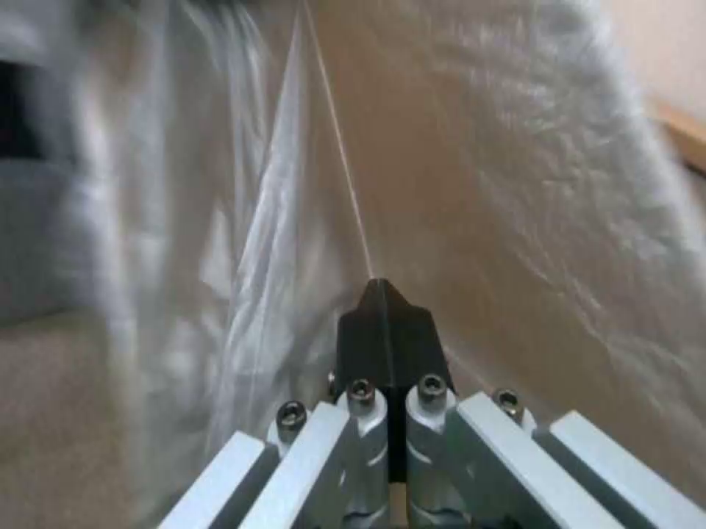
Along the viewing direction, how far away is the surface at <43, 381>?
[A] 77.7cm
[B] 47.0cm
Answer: B
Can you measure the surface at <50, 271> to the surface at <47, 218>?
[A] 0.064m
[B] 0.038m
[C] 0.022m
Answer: A
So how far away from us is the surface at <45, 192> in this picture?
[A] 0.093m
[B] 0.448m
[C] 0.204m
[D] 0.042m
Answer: B
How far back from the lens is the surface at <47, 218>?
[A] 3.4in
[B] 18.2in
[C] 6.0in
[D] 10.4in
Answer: B
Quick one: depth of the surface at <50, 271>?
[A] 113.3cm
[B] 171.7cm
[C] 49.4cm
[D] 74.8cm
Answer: C
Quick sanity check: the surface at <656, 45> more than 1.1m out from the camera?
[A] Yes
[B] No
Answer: B
